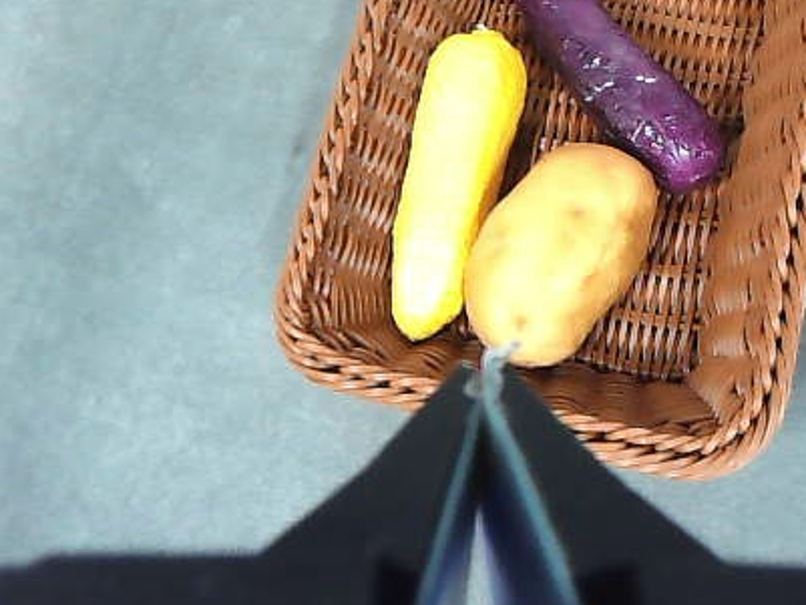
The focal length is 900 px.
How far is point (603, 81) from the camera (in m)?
0.360
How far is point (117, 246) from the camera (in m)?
0.436
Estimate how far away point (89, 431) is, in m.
0.413
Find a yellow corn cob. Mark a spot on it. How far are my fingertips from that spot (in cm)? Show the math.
Where the fingertips would meet: at (493, 383), depth ≈ 13.4 cm
Yellow corn cob: at (475, 79), depth ≈ 36.9 cm
Ahead = object depth − fingertip depth = 36.9 − 13.4 = 23.5 cm
Right of the fingertips ≈ -0.8 cm
Down from the fingertips ≈ -7.8 cm
Total distance = √(ahead² + right² + down²) = √(23.5² + (-0.8)² + (-7.8)²) = 24.8 cm
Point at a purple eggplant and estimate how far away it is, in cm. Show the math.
Position in the image: (646, 111)
Edge pixels: (561, 75), (617, 24)
Span in the image = √((617 − 561)² + (75 − 24)²) = 76 px
True span ≈ 3.1 cm
Distance = focal length × true span ÷ span in the image = 900 × 3.1 ÷ 76 = 36.7 cm
